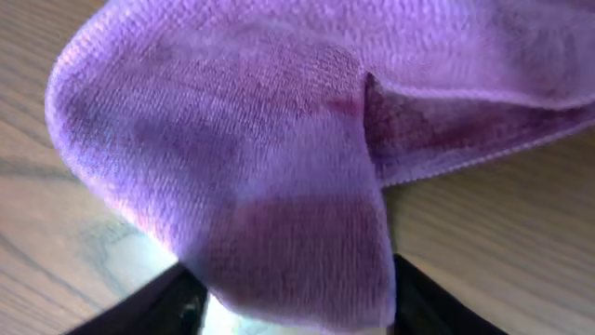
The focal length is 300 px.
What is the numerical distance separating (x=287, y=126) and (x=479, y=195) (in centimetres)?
8.6

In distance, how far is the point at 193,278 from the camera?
0.081 m

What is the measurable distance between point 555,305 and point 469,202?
0.059 m

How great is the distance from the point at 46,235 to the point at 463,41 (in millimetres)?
224

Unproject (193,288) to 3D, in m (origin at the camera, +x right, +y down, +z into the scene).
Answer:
(-0.027, 0.033, 0.081)

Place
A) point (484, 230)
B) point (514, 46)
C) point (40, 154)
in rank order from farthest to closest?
1. point (40, 154)
2. point (484, 230)
3. point (514, 46)

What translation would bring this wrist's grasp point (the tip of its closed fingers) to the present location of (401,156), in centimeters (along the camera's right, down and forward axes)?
(4.2, -3.9, 2.5)

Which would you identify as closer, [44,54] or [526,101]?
[526,101]

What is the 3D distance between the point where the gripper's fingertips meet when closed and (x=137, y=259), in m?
0.105

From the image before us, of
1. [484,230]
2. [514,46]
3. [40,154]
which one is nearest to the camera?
[514,46]

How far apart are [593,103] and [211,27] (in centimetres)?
14.0

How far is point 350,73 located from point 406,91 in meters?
0.022

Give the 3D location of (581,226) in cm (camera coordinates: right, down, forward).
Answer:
(11.6, 2.5, 12.1)

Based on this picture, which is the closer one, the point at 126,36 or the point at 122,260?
the point at 126,36

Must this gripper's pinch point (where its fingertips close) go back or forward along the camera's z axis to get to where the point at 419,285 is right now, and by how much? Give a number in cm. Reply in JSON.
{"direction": "back", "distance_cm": 2.3}

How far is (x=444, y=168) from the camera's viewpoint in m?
0.120

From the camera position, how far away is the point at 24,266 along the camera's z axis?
6.89 inches

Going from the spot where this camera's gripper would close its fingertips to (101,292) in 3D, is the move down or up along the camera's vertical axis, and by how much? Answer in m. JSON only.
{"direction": "down", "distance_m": 0.035}

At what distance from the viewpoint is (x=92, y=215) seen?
0.158 meters

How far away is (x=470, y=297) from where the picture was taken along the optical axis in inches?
5.30

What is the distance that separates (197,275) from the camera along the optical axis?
0.268 ft

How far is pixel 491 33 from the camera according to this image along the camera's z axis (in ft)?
0.350

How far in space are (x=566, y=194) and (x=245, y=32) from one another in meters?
0.142

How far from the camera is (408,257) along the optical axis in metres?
0.136

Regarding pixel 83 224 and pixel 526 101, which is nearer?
pixel 526 101

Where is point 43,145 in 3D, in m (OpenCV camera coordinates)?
(-0.131, -0.011, 0.155)

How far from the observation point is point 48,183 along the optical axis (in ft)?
0.521
